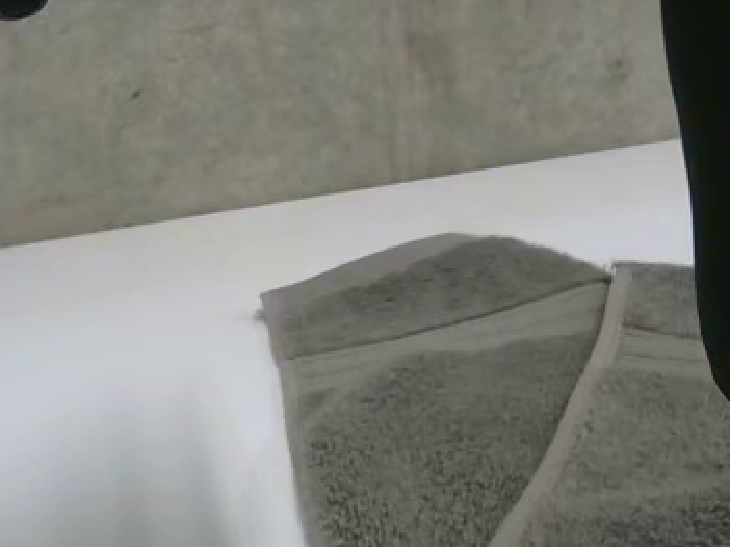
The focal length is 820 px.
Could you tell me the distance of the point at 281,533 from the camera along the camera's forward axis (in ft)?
0.893

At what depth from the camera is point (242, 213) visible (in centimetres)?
64.3

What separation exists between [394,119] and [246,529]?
18.13 inches

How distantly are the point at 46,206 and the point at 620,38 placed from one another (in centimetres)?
50.8

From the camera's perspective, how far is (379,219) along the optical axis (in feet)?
1.992

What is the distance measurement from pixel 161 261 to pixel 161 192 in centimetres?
10.0

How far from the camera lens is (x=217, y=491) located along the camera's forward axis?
296 mm

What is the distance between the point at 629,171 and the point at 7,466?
0.533 m

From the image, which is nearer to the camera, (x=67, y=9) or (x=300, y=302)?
(x=300, y=302)

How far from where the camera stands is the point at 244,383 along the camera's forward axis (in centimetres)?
37.6

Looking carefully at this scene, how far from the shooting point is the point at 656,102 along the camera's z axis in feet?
2.476

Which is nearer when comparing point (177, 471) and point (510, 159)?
point (177, 471)

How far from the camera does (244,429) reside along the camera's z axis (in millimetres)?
337

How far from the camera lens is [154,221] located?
0.640 metres

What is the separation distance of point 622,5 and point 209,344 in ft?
1.657

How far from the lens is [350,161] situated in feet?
2.222

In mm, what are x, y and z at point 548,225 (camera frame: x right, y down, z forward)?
(126, -33, 560)

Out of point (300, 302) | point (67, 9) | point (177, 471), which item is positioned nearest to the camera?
point (177, 471)

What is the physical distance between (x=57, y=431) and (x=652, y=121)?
61.2 cm

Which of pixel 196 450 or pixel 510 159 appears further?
pixel 510 159

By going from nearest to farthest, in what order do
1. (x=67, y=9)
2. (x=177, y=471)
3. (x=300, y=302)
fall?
(x=177, y=471) < (x=300, y=302) < (x=67, y=9)

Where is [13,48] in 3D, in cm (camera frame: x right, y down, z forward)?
(-24.8, -15.9, 57.0)

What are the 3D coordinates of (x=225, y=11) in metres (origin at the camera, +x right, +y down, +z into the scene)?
(-0.105, -0.198, 0.608)
